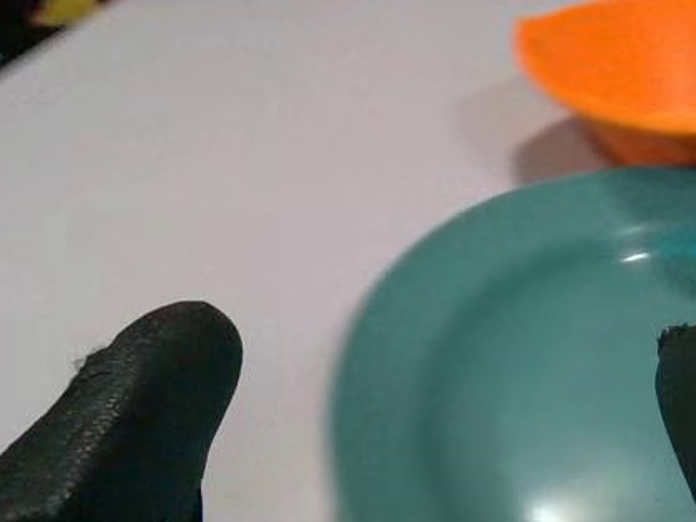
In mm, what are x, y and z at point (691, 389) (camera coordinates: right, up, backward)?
(46, -17, -88)

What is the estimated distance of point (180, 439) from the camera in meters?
0.08

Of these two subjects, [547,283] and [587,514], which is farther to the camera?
[547,283]

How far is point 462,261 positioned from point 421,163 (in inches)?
4.59

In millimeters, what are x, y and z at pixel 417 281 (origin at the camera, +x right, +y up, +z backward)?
(23, -7, -217)

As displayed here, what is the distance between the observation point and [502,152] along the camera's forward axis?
1.076 feet

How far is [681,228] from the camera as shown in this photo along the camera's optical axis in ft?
0.79

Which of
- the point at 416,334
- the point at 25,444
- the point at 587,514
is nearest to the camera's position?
the point at 25,444

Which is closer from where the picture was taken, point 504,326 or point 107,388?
point 107,388

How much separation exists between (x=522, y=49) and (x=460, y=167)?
6.0cm

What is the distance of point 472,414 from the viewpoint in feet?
0.63

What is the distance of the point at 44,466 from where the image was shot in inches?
2.48

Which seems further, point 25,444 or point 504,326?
point 504,326

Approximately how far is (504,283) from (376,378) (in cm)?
6.3

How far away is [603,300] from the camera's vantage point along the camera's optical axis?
0.744 feet

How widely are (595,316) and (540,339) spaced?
0.02m

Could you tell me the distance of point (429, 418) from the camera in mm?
188

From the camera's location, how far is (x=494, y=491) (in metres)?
0.17

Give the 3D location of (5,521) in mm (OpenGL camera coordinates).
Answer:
(-29, -22, -58)

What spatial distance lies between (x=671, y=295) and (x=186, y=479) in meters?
0.20

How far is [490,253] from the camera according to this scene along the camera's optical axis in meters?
0.23

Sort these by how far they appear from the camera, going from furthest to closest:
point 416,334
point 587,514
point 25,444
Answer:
point 416,334
point 587,514
point 25,444
